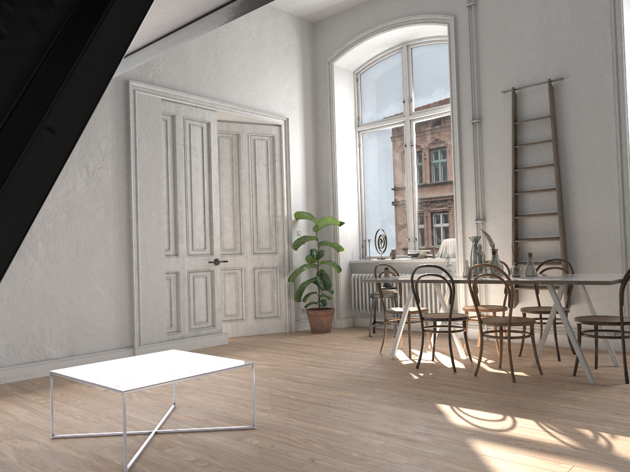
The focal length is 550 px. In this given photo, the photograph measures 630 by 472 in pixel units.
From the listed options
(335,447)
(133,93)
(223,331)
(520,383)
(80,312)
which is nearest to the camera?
(335,447)

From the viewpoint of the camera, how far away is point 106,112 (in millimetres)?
5570

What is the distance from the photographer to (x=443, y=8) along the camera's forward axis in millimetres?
6622

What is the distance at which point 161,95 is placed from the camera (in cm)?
605

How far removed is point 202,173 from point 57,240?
1891mm

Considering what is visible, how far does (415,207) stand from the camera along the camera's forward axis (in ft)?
24.4

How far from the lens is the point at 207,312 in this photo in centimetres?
642

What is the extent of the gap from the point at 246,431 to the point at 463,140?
449cm

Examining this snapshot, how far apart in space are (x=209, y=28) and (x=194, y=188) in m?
3.17

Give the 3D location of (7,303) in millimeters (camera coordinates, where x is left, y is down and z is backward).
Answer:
(2702, 589, -4785)

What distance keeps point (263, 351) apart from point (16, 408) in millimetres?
2572

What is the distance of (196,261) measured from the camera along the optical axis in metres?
6.32

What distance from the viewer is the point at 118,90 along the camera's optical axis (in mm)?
5679

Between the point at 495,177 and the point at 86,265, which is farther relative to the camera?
the point at 495,177

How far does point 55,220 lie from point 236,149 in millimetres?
2680

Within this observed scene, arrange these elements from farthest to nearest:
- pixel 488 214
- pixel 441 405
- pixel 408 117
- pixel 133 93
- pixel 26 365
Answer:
pixel 408 117 → pixel 488 214 → pixel 133 93 → pixel 26 365 → pixel 441 405

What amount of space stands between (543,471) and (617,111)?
162 inches

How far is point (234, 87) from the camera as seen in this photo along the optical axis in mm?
6864

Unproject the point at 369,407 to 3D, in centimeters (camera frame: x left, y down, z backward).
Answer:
(-36, 114, -363)

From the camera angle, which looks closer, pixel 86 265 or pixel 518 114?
pixel 86 265

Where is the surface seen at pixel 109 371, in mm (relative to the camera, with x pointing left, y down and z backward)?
(1180, 780, -3134)

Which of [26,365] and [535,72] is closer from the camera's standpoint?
[26,365]

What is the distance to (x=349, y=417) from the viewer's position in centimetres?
342
